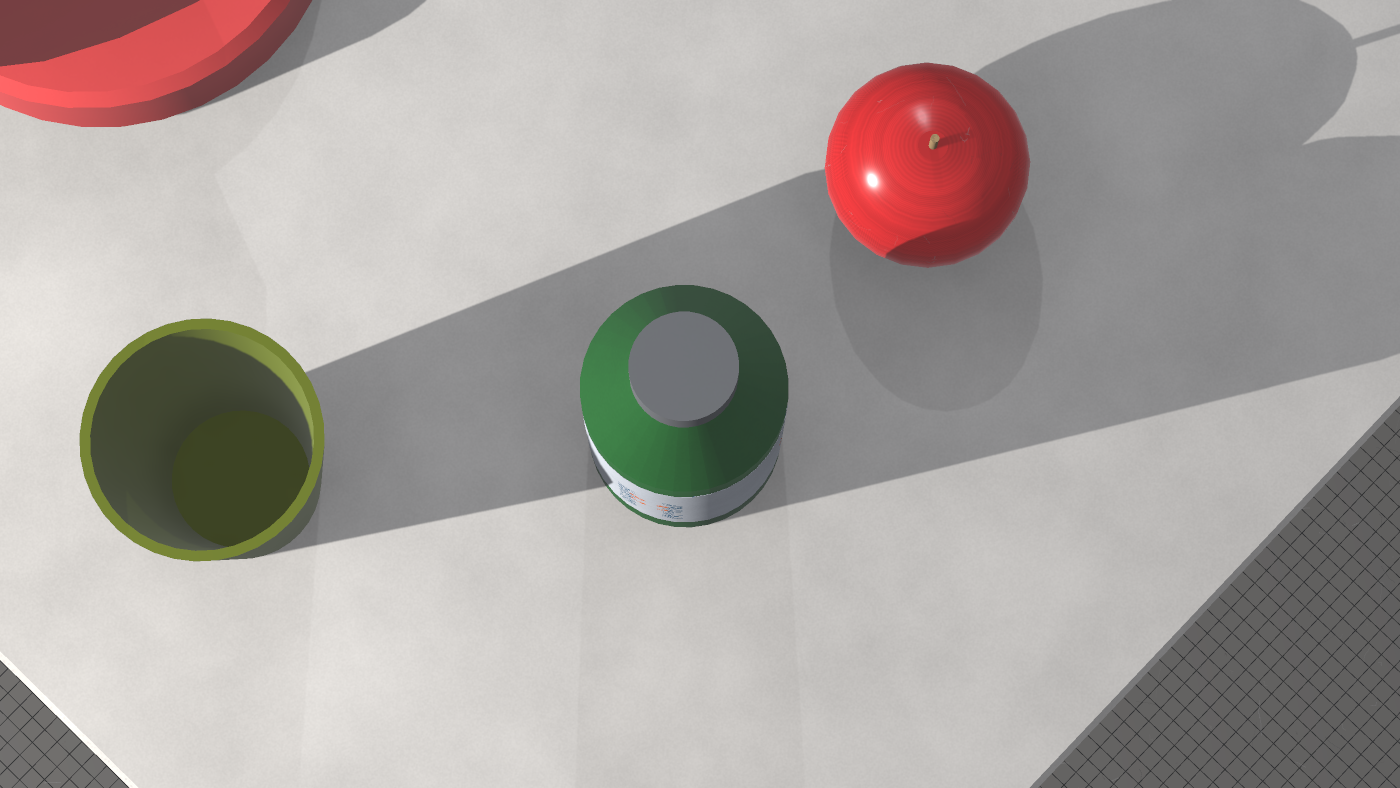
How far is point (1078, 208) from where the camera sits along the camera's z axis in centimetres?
116.4

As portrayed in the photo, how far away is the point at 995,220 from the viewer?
3.677 feet

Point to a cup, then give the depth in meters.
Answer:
(204, 442), 1.149 meters

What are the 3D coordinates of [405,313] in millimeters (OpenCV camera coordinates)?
(-90, -25, 1159)

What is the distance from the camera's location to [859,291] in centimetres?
116.0

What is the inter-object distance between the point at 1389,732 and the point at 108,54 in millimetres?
1083

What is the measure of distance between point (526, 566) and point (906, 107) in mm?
181

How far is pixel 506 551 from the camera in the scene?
1.149 meters

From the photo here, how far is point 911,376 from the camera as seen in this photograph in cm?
115.6

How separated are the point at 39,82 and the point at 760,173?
220mm

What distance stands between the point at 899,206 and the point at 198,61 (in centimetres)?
21.5

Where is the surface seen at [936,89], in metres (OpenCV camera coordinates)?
(0.070, -0.090, 1.116)

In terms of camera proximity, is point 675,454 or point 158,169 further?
point 158,169

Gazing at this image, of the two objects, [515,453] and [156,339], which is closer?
[156,339]

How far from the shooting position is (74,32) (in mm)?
1080

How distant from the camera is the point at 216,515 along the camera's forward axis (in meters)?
1.146

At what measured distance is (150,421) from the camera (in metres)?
1.111
